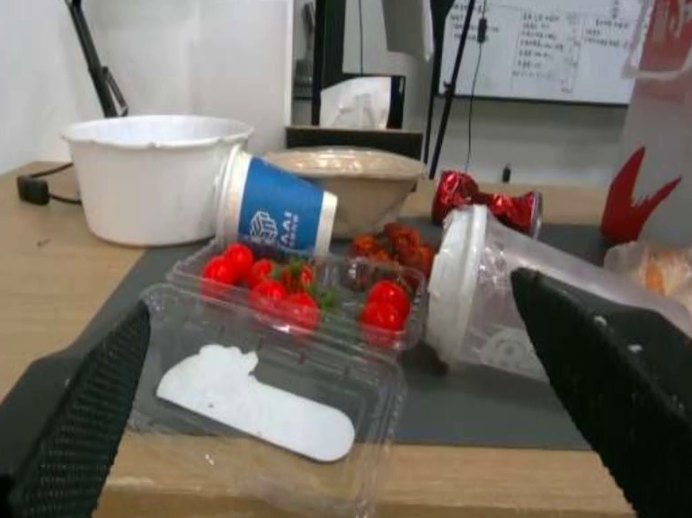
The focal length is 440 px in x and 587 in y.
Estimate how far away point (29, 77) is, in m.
0.792
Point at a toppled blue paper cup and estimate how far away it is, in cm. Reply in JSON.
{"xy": [271, 206], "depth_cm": 43.3}
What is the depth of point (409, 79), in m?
2.705
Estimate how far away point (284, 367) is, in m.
0.289
